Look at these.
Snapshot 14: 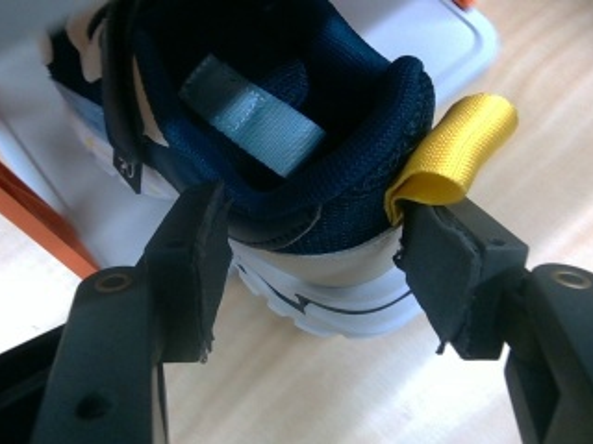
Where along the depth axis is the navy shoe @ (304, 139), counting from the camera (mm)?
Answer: 117
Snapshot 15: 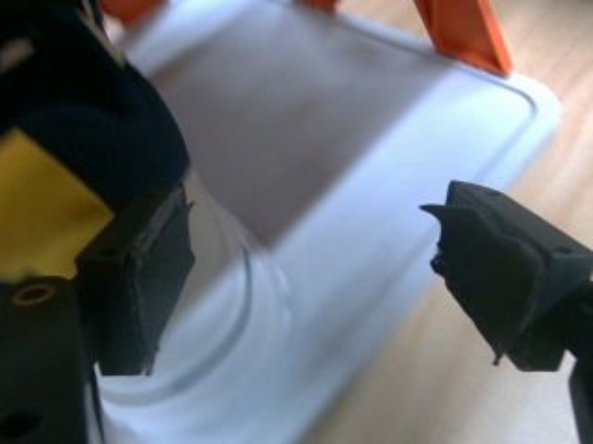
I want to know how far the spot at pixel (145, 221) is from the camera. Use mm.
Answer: 82
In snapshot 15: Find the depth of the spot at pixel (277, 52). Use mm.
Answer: 240
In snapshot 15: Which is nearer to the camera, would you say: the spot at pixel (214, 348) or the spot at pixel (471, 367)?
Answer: spot at pixel (214, 348)
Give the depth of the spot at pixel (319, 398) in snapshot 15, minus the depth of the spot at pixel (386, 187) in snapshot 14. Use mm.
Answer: 46
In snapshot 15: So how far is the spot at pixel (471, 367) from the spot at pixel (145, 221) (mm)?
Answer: 124
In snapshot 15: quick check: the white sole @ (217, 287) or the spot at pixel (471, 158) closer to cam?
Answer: white sole @ (217, 287)
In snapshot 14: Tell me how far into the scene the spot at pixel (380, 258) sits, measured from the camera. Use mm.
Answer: 116
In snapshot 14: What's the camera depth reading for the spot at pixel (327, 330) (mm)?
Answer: 160
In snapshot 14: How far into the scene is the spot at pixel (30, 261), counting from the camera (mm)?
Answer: 189
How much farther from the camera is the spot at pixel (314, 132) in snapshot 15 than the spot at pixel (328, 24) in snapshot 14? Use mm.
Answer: 97
